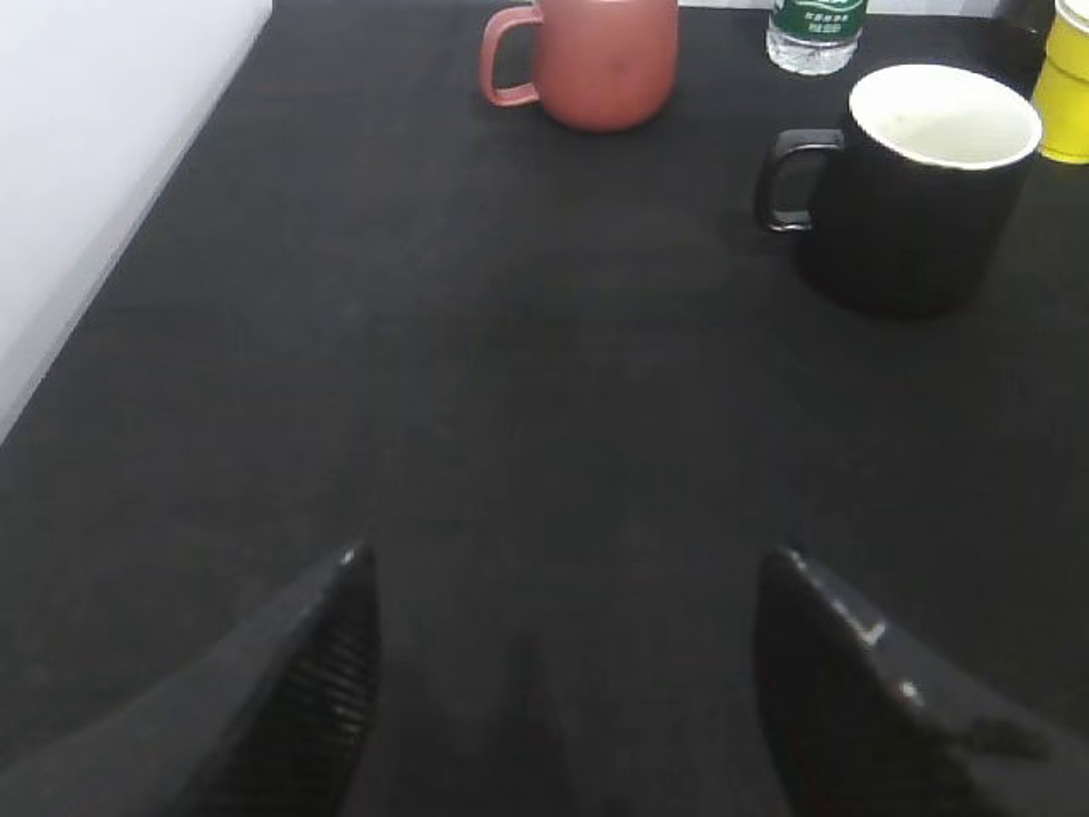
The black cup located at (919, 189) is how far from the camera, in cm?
The black cup located at (919, 189) sits about 35.3 cm away.
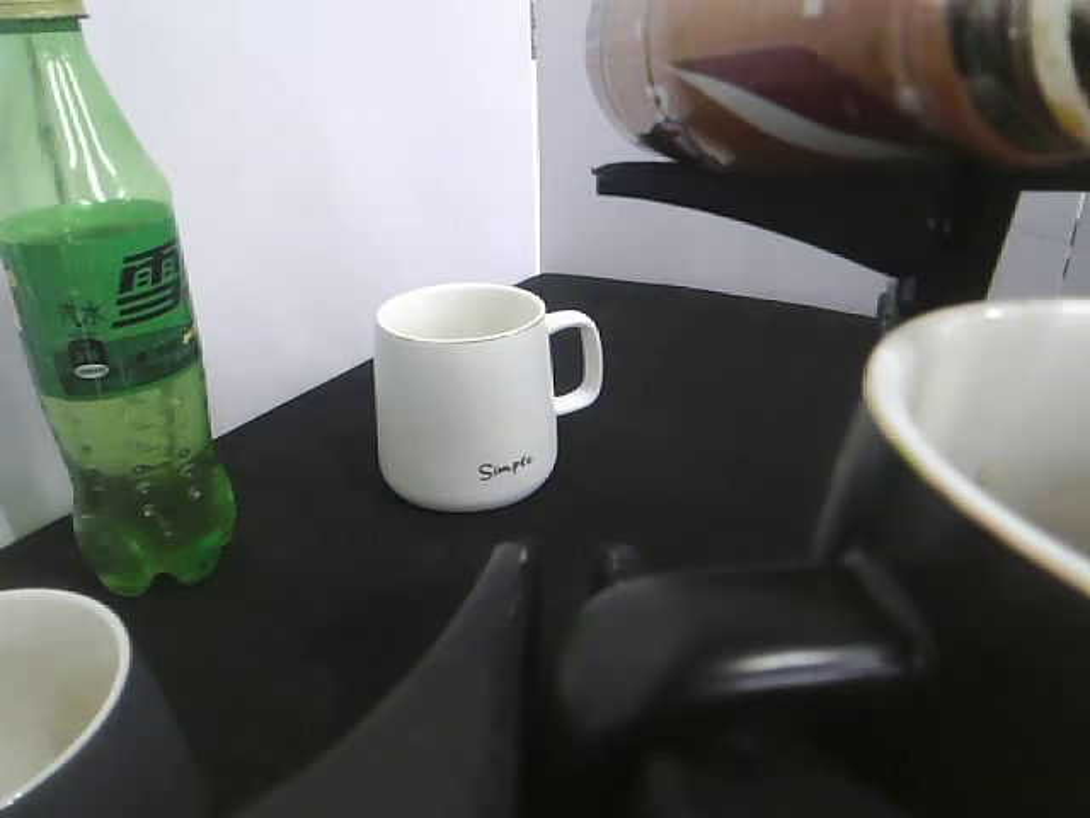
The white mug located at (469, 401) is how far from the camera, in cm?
The white mug located at (469, 401) sits about 38.5 cm away.
